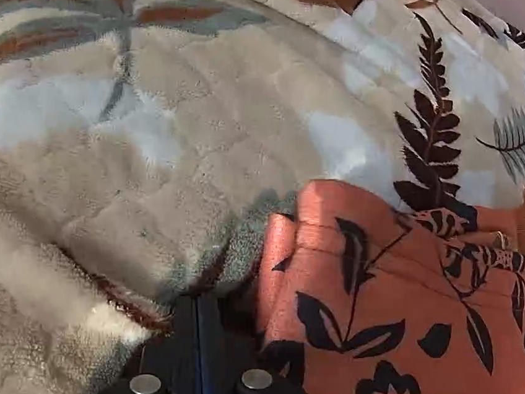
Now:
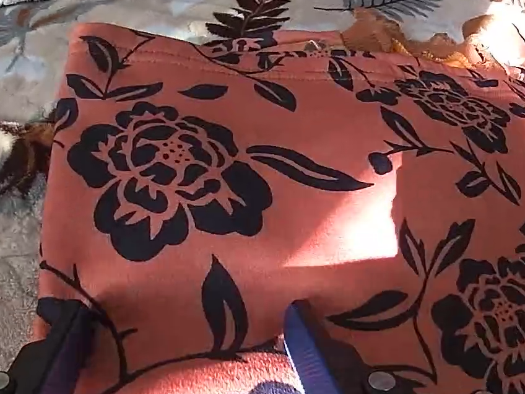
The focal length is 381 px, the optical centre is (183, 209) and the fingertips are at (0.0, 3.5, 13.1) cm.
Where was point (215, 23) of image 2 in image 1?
[404, 142]
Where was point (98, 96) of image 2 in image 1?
[335, 347]
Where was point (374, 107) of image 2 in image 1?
out of view
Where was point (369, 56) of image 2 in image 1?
out of view
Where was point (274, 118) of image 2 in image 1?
[478, 386]
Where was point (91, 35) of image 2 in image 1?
[351, 220]
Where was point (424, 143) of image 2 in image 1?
out of view
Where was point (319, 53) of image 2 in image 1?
[505, 258]
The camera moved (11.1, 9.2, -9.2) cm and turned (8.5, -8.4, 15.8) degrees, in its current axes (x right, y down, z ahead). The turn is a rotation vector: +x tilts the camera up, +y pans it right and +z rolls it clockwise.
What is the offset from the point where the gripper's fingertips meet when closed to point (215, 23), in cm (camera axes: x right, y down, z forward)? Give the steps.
Match in image 1: (404, 142)
Lens distortion: too large to triangulate
Depth by eye ≈ 25.0 cm
Right of the camera ≈ 2.3 cm
Down from the camera ≈ -13.4 cm
Offset = (right, down, depth) - fingertips = (2.3, -13.4, 25.0) - (0.0, 3.5, 13.1) = (2.3, -16.9, 11.9) cm
Between the fingers? no
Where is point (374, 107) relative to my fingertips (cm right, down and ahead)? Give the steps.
Match in image 1: out of view, so can't triangulate
Depth by eye ≈ 17.1 cm
Right of the camera ≈ 9.7 cm
Down from the camera ≈ -5.2 cm
Offset = (right, down, depth) - fingertips = (9.7, -5.2, 17.1) - (0.0, 3.5, 13.1) = (9.7, -8.7, 4.0) cm
Between the fingers? no
